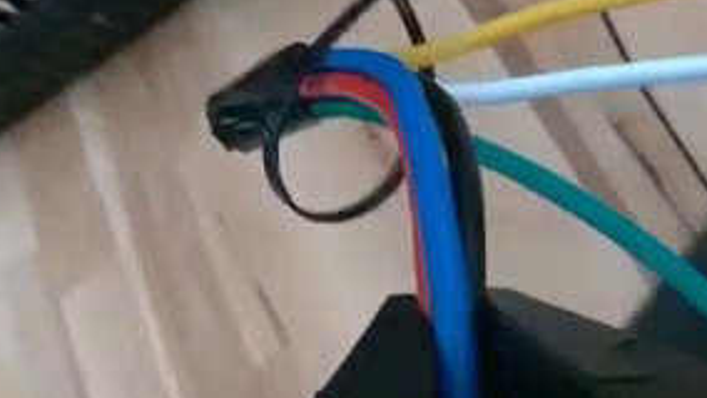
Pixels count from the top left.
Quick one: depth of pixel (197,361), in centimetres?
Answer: I'd say 31.0 cm.
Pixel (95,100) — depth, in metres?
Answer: Estimated at 0.368 m.
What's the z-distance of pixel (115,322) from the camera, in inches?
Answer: Pixel (115,322) sits about 13.4 in away.
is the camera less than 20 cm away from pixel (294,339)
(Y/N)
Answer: N
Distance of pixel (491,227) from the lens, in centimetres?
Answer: Around 24.8 cm.
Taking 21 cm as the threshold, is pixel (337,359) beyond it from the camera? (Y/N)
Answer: Y
